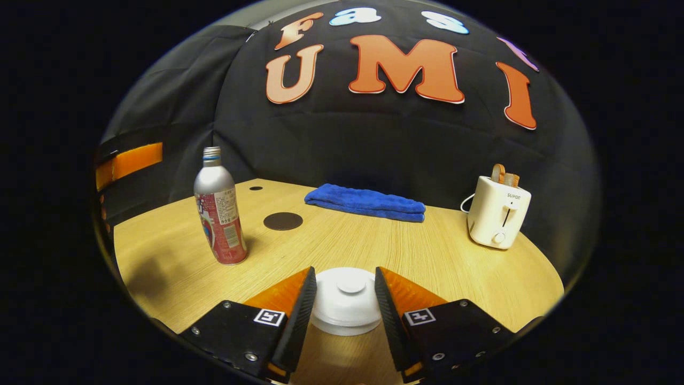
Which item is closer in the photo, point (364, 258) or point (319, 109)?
point (364, 258)

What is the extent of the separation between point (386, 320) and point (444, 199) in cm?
57.3

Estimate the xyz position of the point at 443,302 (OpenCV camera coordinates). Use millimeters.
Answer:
(63, 76, 75)

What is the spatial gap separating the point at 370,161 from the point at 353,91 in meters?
0.30

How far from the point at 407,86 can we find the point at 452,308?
607 millimetres

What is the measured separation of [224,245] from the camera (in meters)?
0.21

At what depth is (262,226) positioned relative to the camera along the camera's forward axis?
0.38 m

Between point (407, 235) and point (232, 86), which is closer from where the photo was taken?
point (407, 235)

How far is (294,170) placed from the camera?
747 millimetres

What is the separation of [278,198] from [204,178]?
413 millimetres

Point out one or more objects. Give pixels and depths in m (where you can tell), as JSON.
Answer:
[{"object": "dark round coaster", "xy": [282, 221], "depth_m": 0.420}, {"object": "blue towel", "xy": [366, 202], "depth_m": 0.524}, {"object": "table", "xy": [443, 251], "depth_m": 0.308}, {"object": "toaster", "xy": [498, 213]}, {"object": "white teacup lid", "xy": [347, 300], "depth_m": 0.120}, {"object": "bottle", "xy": [219, 208], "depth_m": 0.191}]

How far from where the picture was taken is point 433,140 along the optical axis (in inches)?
18.34

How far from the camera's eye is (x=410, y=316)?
0.206 feet

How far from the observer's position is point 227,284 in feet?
0.61

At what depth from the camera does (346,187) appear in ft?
2.24

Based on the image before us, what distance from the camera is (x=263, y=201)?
0.54 metres

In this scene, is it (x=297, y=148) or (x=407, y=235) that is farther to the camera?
(x=297, y=148)

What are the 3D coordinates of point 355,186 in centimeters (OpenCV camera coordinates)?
(4.8, -4.7, 66.4)
